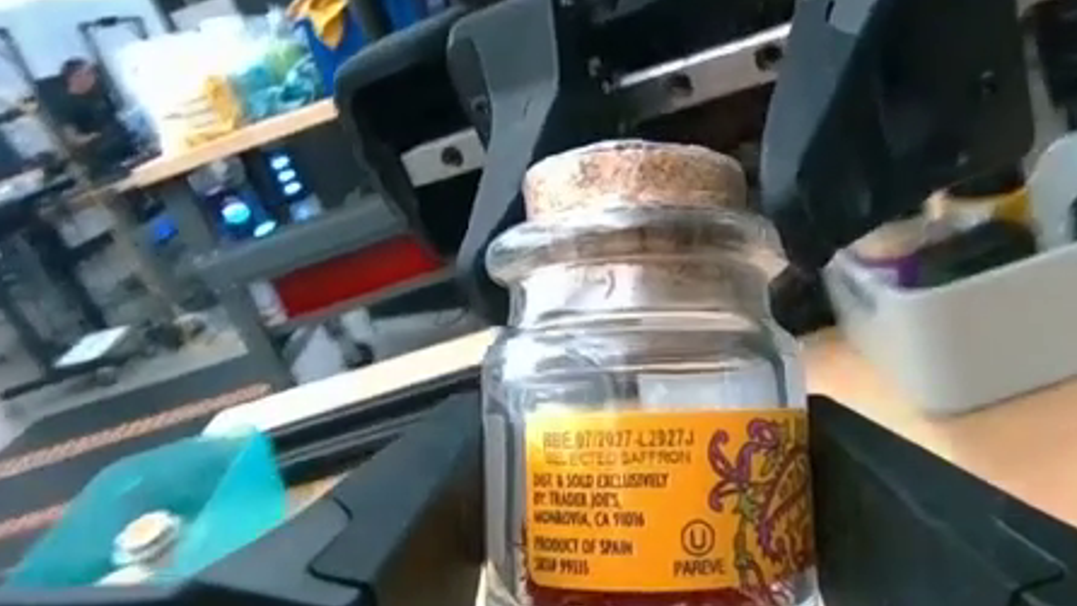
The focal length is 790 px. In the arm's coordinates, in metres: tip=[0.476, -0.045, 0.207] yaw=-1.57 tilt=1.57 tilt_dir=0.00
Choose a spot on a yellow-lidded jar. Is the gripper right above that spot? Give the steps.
Yellow-lidded jar: pixel (648, 474)
Going straight down, the gripper lands at: (643, 441)
Gap right in the picture ≈ 0.002 m
Gap up in the picture ≈ -0.026 m
Picture right, in the arm's axes = (cos(yaw), sin(yaw)) = (cos(-1.57), sin(-1.57)) = (0.001, -1.000)
Picture up, in the arm's axes = (-sin(yaw), cos(yaw)) = (1.000, 0.001)
Move = gap right · picture right + gap up · picture up = 0.002 · (0.001, -1.000) + (-0.026) · (1.000, 0.001) = (-0.026, -0.002) m
Goal = tip + move = (0.476, -0.045) + (-0.026, -0.002) = (0.450, -0.047) m
Distance to move = √((-0.026)² + (-0.002)²) = 0.026 m
Lined up (within 0.02 m)? 0.026 ≥ 0.02, so no
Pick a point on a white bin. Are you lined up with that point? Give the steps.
White bin: pixel (976, 341)
Going straight down, the gripper lands at: (643, 441)
Gap right in the picture ≈ 0.154 m
Gap up in the picture ≈ 0.270 m
Picture right, in the arm's axes = (cos(yaw), sin(yaw)) = (cos(-1.57), sin(-1.57)) = (0.001, -1.000)
Picture up, in the arm's axes = (-sin(yaw), cos(yaw)) = (1.000, 0.001)
Move = gap right · picture right + gap up · picture up = 0.154 · (0.001, -1.000) + 0.270 · (1.000, 0.001) = (0.270, -0.154) m
Goal = tip + move = (0.476, -0.045) + (0.270, -0.154) = (0.746, -0.199) m
Distance to move = √(0.270² + (-0.154)²) = 0.311 m
Lined up (within 0.02 m)? 0.311 ≥ 0.02, so no
